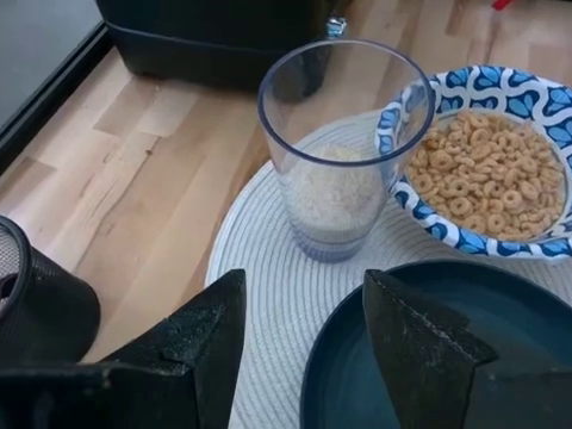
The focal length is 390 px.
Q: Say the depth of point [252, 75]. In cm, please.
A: Maybe 37.1 centimetres.
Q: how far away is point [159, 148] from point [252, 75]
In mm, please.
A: 114 millimetres
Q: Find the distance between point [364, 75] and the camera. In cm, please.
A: 22.4 centimetres from the camera.
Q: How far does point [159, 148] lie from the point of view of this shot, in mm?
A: It's roughly 373 millimetres from the lens.
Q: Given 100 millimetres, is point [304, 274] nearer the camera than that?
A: No
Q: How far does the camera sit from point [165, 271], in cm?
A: Depth: 30.9 centimetres.
